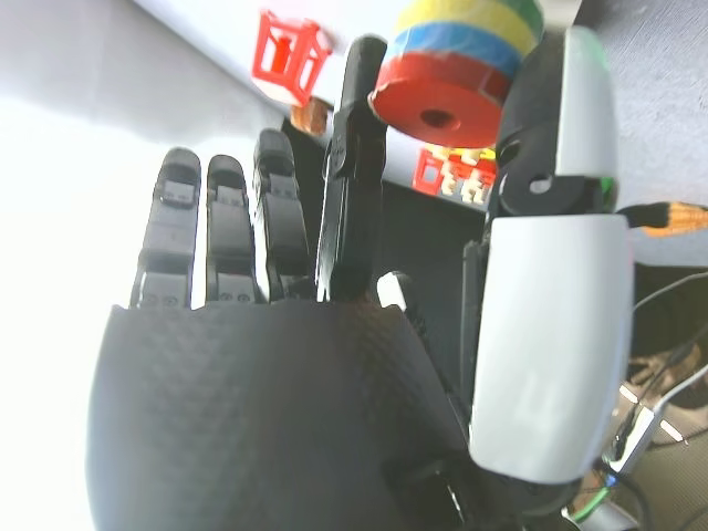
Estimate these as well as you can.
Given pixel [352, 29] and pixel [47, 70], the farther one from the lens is pixel [47, 70].
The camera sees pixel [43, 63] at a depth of 243 mm.
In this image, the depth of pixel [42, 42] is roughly 236 mm.
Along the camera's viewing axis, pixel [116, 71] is 282 mm out.
